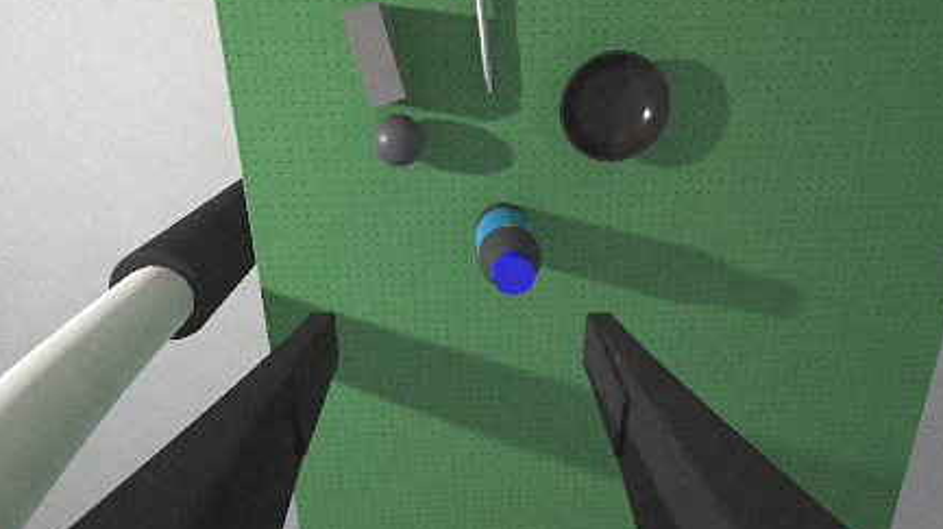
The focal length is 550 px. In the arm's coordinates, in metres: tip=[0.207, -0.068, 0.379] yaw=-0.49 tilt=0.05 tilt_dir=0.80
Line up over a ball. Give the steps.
Ball: pixel (397, 140)
Where the gripper would land: (456, 135)
Offset right in the picture: about -0.046 m
Offset up in the picture: about 0.004 m
Picture right, in the arm's axes = (cos(yaw), sin(yaw)) = (cos(-0.49), sin(-0.49)) = (0.882, -0.471)
Picture up, in the arm's axes = (-sin(yaw), cos(yaw)) = (0.471, 0.882)
Move = offset right * picture right + offset up * picture up = -0.046 * (0.882, -0.471) + 0.004 * (0.471, 0.882) = (-0.039, 0.025) m
Goal = tip + move = (0.207, -0.068) + (-0.039, 0.025) = (0.168, -0.043) m
Distance to move = sqrt((-0.039)^2 + 0.025^2) = 0.046 m
Lined up before the move (within 0.02 m)? 0.046 >= 0.02, so no
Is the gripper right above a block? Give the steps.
Block: pixel (375, 53)
Where the gripper would land: (456, 135)
Offset right in the picture: about -0.060 m
Offset up in the picture: about 0.068 m
Picture right, in the arm's axes = (cos(yaw), sin(yaw)) = (cos(-0.49), sin(-0.49)) = (0.882, -0.471)
Picture up, in the arm's axes = (-sin(yaw), cos(yaw)) = (0.471, 0.882)
Move = offset right * picture right + offset up * picture up = -0.060 * (0.882, -0.471) + 0.068 * (0.471, 0.882) = (-0.021, 0.088) m
Goal = tip + move = (0.207, -0.068) + (-0.021, 0.088) = (0.186, 0.020) m
Distance to move = sqrt((-0.021)^2 + 0.088^2) = 0.090 m
Lined up (within 0.02 m)? 0.090 >= 0.02, so no
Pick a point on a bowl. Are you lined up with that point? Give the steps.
Bowl: pixel (615, 105)
Where the gripper would land: (456, 135)
Offset right in the picture: about 0.132 m
Offset up in the picture: about 0.027 m
Picture right, in the arm's axes = (cos(yaw), sin(yaw)) = (cos(-0.49), sin(-0.49)) = (0.882, -0.471)
Picture up, in the arm's axes = (-sin(yaw), cos(yaw)) = (0.471, 0.882)
Move = offset right * picture right + offset up * picture up = 0.132 * (0.882, -0.471) + 0.027 * (0.471, 0.882) = (0.129, -0.038) m
Goal = tip + move = (0.207, -0.068) + (0.129, -0.038) = (0.336, -0.106) m
Distance to move = sqrt(0.129^2 + (-0.038)^2) = 0.134 m
Lined up (within 0.02 m)? 0.134 >= 0.02, so no
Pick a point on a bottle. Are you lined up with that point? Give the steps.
Bottle: pixel (508, 249)
Where the gripper would land: (456, 135)
Offset right in the picture: about 0.039 m
Offset up in the picture: about -0.069 m
Picture right, in the arm's axes = (cos(yaw), sin(yaw)) = (cos(-0.49), sin(-0.49)) = (0.882, -0.471)
Picture up, in the arm's axes = (-sin(yaw), cos(yaw)) = (0.471, 0.882)
Move = offset right * picture right + offset up * picture up = 0.039 * (0.882, -0.471) + (-0.069) * (0.471, 0.882) = (0.002, -0.079) m
Goal = tip + move = (0.207, -0.068) + (0.002, -0.079) = (0.209, -0.147) m
Distance to move = sqrt(0.002^2 + (-0.079)^2) = 0.079 m
Lined up (within 0.02 m)? 0.079 >= 0.02, so no
